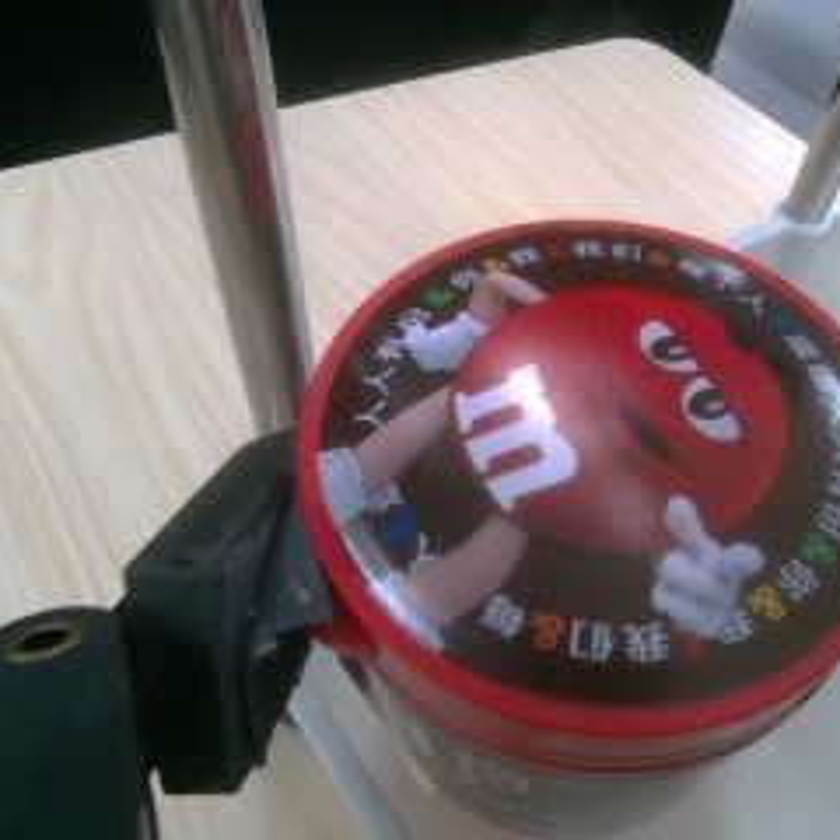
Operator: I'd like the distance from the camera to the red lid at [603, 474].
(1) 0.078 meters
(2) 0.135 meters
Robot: 1
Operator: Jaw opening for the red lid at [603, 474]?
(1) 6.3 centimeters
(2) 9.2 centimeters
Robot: 1
